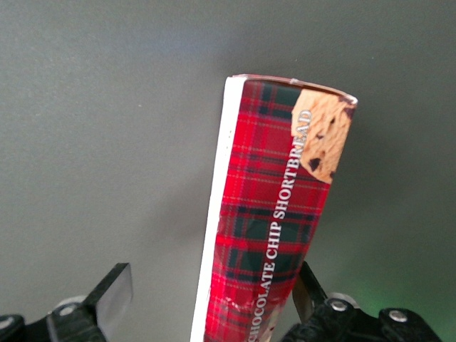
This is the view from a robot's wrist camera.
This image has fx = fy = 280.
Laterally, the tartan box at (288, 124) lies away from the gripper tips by 3 cm right.
